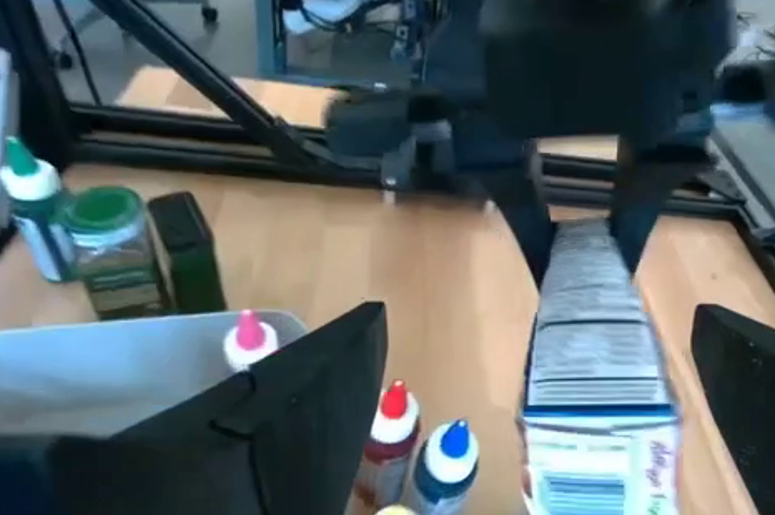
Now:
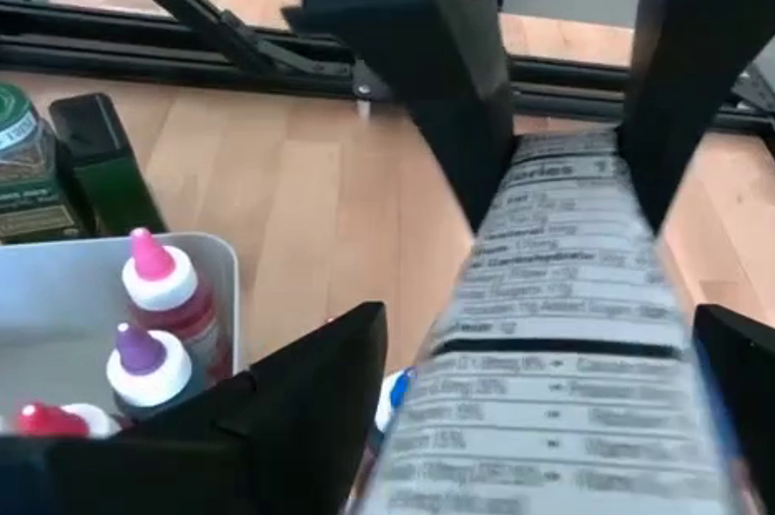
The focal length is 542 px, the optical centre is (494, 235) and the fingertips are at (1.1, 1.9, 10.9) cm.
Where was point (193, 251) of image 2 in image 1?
[278, 327]
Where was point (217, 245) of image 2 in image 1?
[294, 321]
